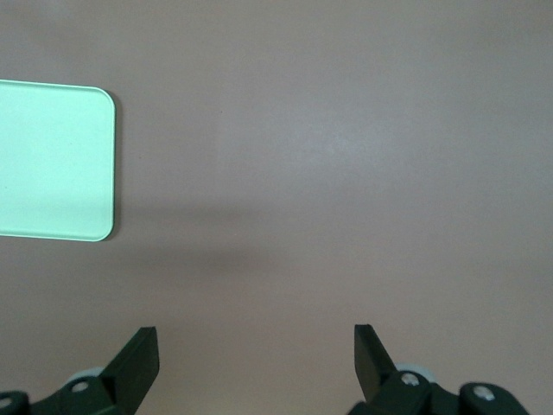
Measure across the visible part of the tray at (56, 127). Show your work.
Actual size ≈ 26.5 cm
Edge pixels: (57, 85), (57, 238)
Size in the image = 238 - 85 = 153 px
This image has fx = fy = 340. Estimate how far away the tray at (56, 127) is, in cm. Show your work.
Distance from the camera = focal length * actual size / size in the image = 340 * 26.5 / 153 = 58.9 cm
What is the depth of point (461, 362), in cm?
63.1
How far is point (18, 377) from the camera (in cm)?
62.4
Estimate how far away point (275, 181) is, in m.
0.589
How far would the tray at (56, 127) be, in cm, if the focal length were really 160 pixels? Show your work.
Distance from the camera = focal length * actual size / size in the image = 160 * 26.5 / 153 = 27.7 cm
